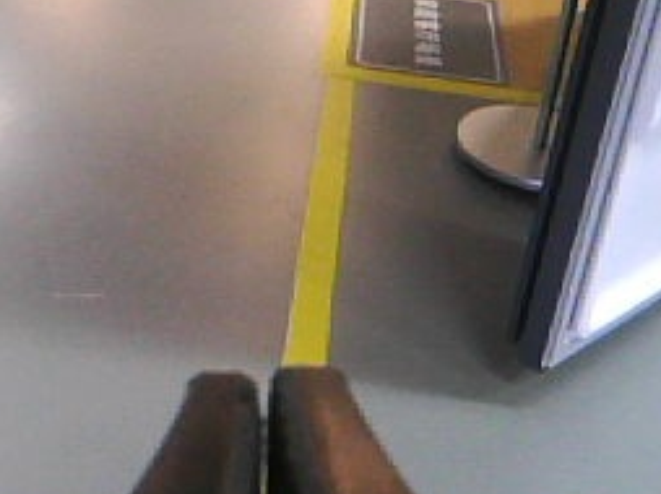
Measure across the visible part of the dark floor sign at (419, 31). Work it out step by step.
Physical size ≈ 27.6 cm
Edges: (358, 24), (497, 42)
Size in pixels = √((497 − 358)² + (42 − 24)²) = 140 px
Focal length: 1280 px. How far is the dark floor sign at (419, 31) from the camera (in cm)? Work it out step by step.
Distance from the camera = focal length × physical size / size in pixels = 1280 × 27.6 / 140 = 252.3 cm
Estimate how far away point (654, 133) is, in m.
1.43
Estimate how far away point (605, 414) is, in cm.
155.0
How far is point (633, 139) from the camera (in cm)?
139.2
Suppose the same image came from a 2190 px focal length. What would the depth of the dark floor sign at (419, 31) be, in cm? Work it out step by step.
Distance from the camera = focal length × physical size / size in pixels = 2190 × 27.6 / 140 = 431.7 cm
